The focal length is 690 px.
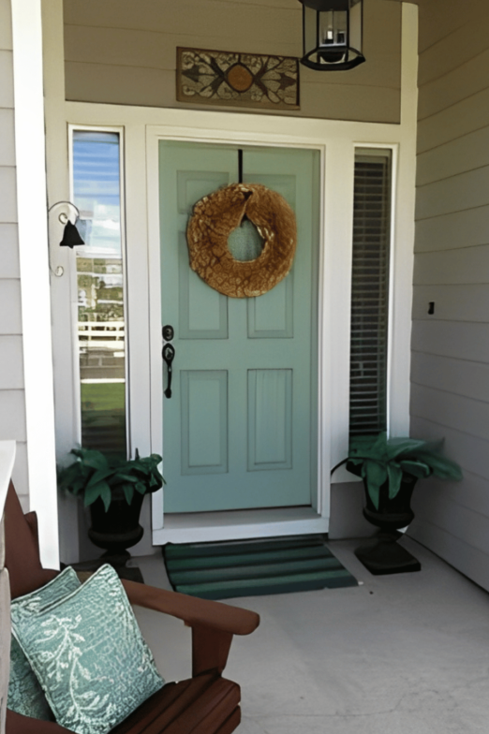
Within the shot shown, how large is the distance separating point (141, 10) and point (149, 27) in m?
0.08

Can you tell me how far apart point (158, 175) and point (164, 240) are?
0.31 meters

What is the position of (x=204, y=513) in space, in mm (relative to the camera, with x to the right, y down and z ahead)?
(-210, 775, 3638)

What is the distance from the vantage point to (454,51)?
3.15 metres

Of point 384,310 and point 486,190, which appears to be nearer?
point 486,190

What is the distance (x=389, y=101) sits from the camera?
11.4 feet

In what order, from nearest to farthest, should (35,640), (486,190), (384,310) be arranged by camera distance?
(35,640)
(486,190)
(384,310)

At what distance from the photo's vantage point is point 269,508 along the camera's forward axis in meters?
3.72

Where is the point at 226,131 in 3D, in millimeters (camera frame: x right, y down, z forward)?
(-89, -1143, 3336)

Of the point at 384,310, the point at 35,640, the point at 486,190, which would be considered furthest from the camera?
the point at 384,310

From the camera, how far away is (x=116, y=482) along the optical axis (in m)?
3.08

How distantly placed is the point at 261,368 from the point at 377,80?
61.5 inches

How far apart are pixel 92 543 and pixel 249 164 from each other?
6.63ft

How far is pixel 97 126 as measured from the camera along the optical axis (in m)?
3.19

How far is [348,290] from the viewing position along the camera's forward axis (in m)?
3.54

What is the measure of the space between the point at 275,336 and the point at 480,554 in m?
1.44

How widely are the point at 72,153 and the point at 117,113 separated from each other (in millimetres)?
277

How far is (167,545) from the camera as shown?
3.48m

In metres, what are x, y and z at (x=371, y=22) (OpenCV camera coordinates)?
(0.63, -1.70, 3.40)

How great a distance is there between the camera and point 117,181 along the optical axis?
329 centimetres

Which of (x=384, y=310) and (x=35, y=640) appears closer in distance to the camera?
(x=35, y=640)

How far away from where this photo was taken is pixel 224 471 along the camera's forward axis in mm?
3630

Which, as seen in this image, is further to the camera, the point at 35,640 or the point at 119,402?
the point at 119,402
